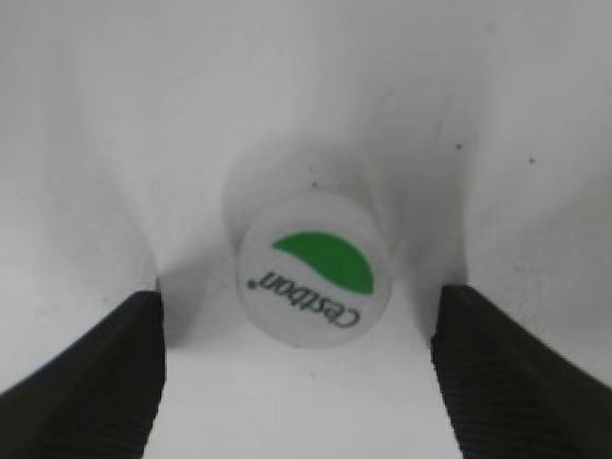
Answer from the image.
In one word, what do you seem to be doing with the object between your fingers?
Grasping.
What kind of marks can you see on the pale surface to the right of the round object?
There are a few small dark specks on it.
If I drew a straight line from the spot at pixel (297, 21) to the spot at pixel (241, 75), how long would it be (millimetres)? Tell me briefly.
~14 mm
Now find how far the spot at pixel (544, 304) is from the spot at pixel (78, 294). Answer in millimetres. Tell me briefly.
Estimated: 99 mm.
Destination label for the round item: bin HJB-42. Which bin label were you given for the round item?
The round item should go in bin HJB-42.
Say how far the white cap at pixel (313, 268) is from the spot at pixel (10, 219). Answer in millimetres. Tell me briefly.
Somewhere around 67 mm.
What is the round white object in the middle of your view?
It looks like a white bottle cap.
